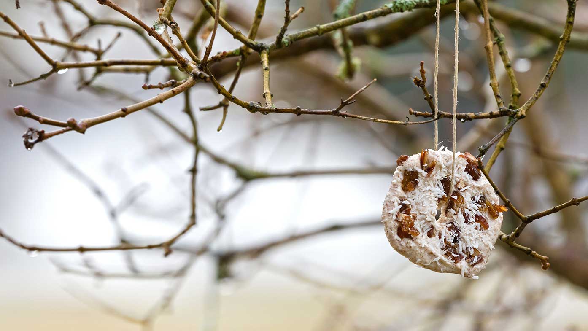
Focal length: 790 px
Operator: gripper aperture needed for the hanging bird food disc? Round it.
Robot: ~7 centimeters.
